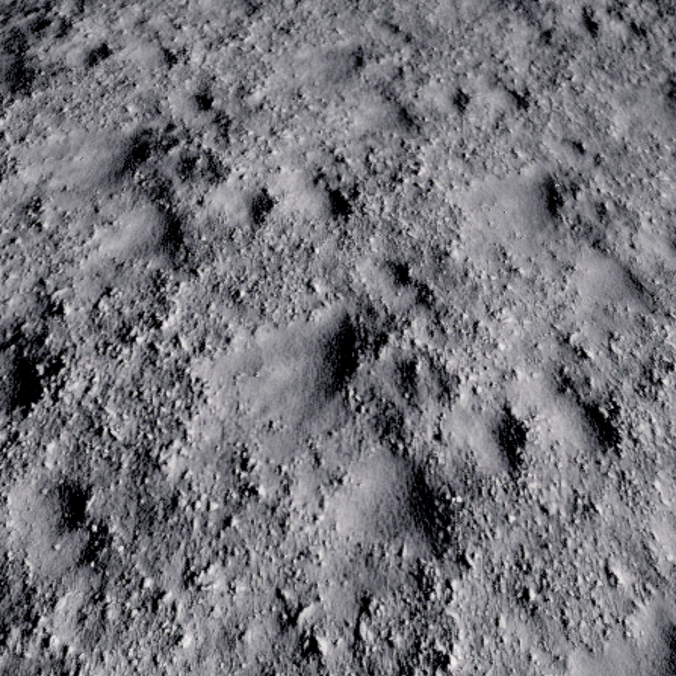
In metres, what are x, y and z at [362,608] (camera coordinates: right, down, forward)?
(0.20, 2.23, 4.02)

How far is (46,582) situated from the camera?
3.95 metres

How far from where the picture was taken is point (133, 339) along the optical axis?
5131 mm

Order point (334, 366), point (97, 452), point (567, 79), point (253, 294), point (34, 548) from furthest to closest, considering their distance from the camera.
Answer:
point (567, 79) → point (253, 294) → point (334, 366) → point (97, 452) → point (34, 548)

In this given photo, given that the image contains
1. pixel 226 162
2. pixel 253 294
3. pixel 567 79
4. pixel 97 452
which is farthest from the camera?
pixel 567 79

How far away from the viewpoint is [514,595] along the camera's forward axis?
4156 millimetres

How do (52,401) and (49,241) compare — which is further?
(49,241)

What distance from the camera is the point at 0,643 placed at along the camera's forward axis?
3724mm

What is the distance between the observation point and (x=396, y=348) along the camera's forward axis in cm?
534

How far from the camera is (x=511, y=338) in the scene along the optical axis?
555cm

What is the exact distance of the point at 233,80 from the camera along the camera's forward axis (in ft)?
25.1

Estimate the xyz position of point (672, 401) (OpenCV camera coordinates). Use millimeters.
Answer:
(3721, 703, 5282)

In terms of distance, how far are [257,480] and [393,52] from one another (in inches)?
305

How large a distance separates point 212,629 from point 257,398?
198 centimetres

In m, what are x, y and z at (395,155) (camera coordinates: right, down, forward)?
(0.85, -2.70, 7.06)

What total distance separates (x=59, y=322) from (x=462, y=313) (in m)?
4.41

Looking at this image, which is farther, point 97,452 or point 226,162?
point 226,162

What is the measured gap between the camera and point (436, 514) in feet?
14.6

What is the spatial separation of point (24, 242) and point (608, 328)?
22.7 feet

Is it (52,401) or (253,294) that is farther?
(253,294)

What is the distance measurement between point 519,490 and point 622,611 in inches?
49.0

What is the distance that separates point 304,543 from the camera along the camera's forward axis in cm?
424

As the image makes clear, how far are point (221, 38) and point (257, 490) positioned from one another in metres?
7.60
